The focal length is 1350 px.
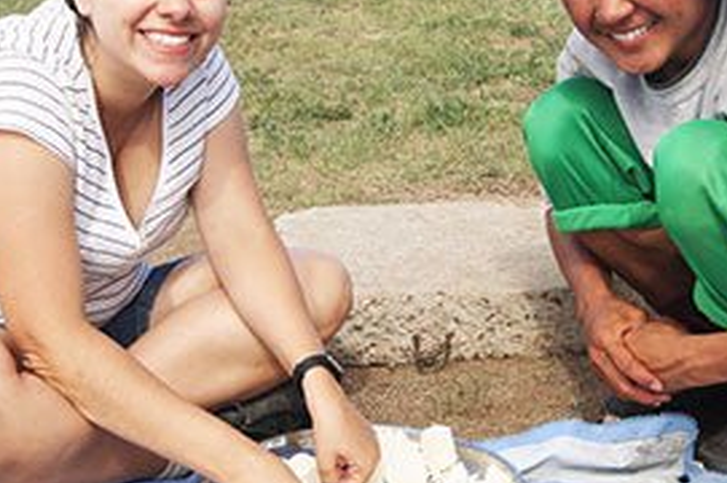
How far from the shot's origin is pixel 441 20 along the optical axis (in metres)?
9.60

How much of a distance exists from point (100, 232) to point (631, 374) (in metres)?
1.22

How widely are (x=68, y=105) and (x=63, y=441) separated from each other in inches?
27.1

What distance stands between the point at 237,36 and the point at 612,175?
6543mm

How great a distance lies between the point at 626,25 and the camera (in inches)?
109

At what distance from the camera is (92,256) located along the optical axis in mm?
2888

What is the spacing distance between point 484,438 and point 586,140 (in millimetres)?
840

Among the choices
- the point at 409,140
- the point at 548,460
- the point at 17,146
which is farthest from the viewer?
the point at 409,140

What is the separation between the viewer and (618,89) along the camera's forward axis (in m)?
3.14

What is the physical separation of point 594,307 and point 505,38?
5844mm

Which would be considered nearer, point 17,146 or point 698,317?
point 17,146

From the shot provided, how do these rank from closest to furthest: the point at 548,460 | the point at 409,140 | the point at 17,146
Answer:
the point at 17,146
the point at 548,460
the point at 409,140

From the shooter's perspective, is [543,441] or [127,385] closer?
[127,385]

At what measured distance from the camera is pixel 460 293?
387 cm

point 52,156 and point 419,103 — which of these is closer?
point 52,156

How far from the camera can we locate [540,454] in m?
3.06

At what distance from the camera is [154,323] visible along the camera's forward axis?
3.30 m

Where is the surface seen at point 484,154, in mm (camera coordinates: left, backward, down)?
(-544, -6069, -393)

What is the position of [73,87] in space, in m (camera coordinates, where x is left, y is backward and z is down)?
(0.57, -2.67, -0.30)

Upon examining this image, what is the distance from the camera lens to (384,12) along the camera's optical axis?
10137 millimetres

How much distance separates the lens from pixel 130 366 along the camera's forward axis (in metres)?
2.60

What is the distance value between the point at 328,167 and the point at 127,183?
3062 millimetres

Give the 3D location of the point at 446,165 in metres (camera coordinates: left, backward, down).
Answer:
(-0.37, -5.92, -0.34)
